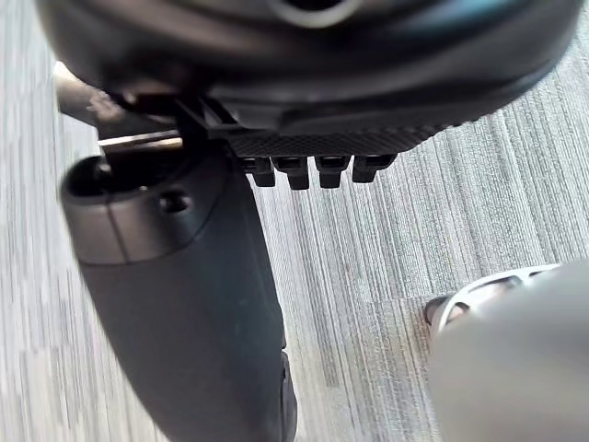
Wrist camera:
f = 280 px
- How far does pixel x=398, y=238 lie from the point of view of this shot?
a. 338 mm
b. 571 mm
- b
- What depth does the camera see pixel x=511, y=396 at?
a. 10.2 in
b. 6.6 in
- b
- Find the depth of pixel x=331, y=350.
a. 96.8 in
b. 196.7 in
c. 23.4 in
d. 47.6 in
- c
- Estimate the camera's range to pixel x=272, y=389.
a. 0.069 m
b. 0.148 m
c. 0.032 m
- a
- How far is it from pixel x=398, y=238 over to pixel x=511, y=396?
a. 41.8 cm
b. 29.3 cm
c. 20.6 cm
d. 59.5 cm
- a
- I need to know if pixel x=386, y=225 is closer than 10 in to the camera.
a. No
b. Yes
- a
